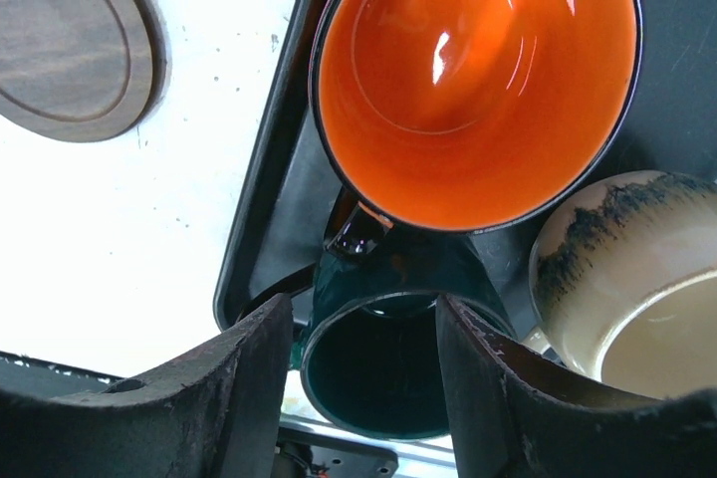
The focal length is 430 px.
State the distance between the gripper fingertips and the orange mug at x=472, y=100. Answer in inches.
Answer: Approximately 3.9 inches
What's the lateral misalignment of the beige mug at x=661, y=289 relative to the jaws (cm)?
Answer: Right: 10.0 centimeters
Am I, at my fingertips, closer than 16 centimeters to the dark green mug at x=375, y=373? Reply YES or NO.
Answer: YES
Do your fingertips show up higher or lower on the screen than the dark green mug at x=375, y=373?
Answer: Higher
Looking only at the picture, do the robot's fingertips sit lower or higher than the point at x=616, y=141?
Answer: Lower
